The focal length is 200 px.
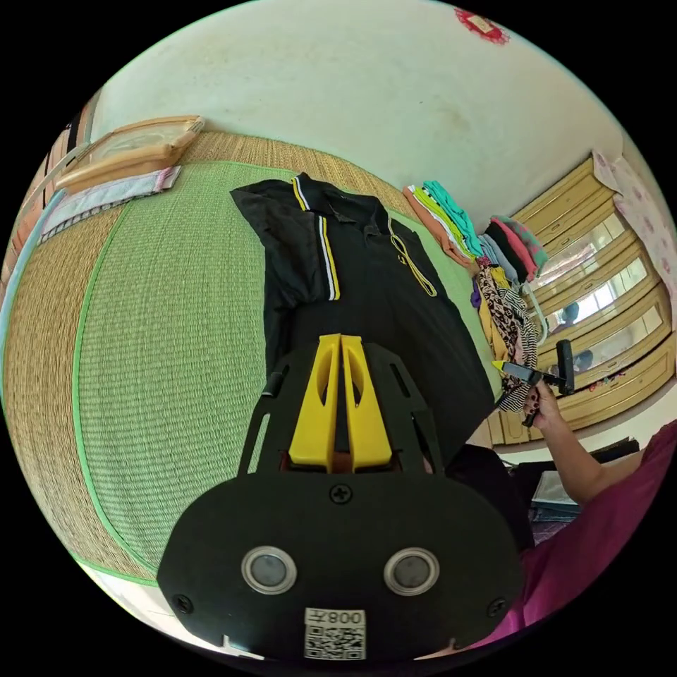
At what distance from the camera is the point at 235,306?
0.218 meters

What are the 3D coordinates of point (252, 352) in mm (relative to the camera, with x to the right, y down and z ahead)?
(-101, 8, 212)

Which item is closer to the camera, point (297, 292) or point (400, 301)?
point (297, 292)

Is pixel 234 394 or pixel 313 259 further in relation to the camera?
pixel 313 259

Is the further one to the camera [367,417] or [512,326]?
[512,326]

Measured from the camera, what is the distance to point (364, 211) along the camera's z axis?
443 mm

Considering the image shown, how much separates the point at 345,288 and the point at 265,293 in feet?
0.419

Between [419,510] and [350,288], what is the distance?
30.7cm

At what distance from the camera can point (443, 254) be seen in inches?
26.40

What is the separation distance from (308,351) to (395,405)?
2.13 inches

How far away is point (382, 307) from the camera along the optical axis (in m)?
0.343

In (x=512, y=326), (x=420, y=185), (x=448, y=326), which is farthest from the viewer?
(x=420, y=185)

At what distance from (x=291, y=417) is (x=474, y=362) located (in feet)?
1.785

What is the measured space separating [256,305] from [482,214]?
1.587 meters

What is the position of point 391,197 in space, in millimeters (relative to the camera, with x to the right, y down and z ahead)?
(194, -570, 630)

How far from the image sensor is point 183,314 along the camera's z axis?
18.0 cm

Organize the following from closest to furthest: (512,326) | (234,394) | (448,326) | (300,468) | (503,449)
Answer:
(300,468) → (234,394) → (448,326) → (512,326) → (503,449)

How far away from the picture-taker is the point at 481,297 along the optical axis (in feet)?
2.121

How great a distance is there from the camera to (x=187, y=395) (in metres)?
0.159

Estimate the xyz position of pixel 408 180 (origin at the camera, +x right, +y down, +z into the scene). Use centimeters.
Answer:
(32.0, -77.6, 71.3)

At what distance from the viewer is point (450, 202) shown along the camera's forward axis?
0.593 m

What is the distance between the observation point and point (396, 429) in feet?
0.228

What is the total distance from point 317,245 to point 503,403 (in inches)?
35.50
